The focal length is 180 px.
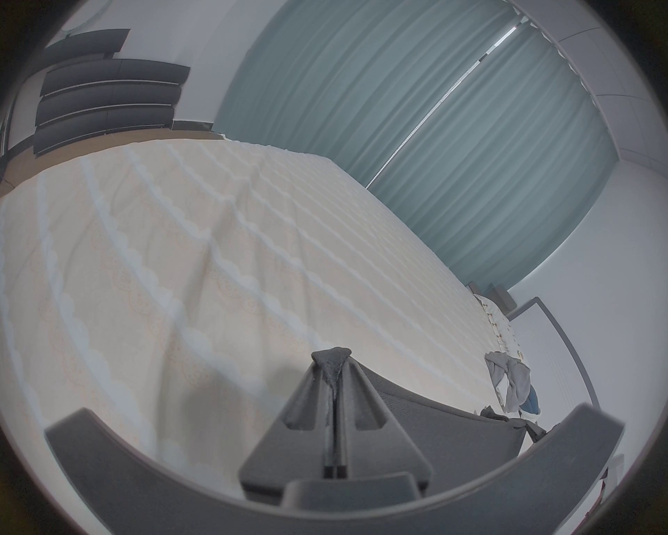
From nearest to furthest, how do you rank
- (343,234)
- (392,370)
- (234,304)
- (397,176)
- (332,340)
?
1. (234,304)
2. (332,340)
3. (392,370)
4. (343,234)
5. (397,176)

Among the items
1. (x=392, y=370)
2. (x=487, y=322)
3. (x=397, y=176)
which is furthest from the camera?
(x=397, y=176)

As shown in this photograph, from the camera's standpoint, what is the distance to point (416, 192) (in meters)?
1.214

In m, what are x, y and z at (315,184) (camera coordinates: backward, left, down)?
(-0.519, 0.054, -0.254)

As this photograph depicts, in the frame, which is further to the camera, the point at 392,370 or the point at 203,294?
the point at 392,370

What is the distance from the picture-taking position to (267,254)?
21.9 cm

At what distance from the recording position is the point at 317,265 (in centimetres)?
26.8

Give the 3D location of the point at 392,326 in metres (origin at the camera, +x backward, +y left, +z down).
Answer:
(-0.281, -0.098, 0.097)

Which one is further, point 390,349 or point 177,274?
point 390,349

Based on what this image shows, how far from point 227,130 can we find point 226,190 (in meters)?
1.814

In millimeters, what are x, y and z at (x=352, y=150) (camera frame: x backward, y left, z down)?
(-1187, -143, -861)

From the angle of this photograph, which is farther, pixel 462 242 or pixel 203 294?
pixel 462 242

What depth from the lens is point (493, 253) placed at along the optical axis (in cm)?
126.0

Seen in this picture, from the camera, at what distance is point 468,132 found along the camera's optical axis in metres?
0.883

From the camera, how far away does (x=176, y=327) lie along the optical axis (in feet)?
0.352

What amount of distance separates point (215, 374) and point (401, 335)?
26.8 cm

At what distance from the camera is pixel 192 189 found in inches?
8.05

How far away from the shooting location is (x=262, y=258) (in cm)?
21.0

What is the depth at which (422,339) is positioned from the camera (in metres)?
0.313

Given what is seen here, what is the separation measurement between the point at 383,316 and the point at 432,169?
4.283ft

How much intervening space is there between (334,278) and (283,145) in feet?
4.928

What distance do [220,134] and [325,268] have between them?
6.777 ft

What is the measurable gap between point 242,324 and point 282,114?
165.5 cm
